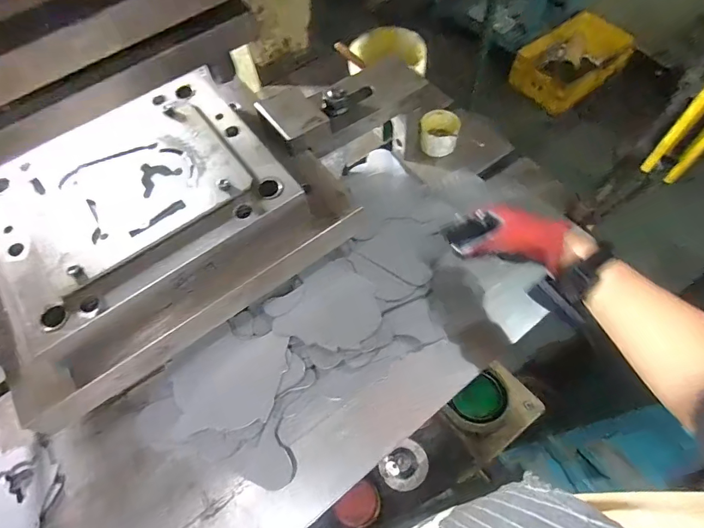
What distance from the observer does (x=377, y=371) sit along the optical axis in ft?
1.837

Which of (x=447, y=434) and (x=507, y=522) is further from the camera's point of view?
(x=447, y=434)

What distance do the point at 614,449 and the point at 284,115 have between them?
2.744 feet

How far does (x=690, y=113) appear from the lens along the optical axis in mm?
550

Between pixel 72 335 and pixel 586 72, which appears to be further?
pixel 586 72

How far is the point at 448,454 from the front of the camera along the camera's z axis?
0.573 m

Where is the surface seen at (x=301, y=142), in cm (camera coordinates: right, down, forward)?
(-6.9, -16.4, 56.0)

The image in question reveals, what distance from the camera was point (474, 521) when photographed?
0.257 m

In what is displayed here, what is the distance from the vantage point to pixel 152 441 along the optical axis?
1.782 ft

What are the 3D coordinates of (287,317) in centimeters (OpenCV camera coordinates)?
(-8.7, 7.3, 54.7)

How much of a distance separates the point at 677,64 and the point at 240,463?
2472 millimetres

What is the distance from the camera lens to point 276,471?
50.5 centimetres

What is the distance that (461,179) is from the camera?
0.708m

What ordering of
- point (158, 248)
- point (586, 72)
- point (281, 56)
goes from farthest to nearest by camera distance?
point (586, 72), point (281, 56), point (158, 248)

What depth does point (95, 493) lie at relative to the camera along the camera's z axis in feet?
1.700

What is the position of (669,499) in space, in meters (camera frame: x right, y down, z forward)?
(0.165, 0.123, 0.208)

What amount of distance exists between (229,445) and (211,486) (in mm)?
56

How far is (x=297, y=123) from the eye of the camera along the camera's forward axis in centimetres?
55.1

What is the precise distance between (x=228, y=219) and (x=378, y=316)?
0.753 ft

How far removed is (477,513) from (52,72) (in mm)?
391

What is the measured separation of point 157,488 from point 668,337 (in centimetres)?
60.0

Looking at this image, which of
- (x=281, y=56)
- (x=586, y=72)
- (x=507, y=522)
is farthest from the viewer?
(x=586, y=72)

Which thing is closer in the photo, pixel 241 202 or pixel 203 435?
pixel 241 202
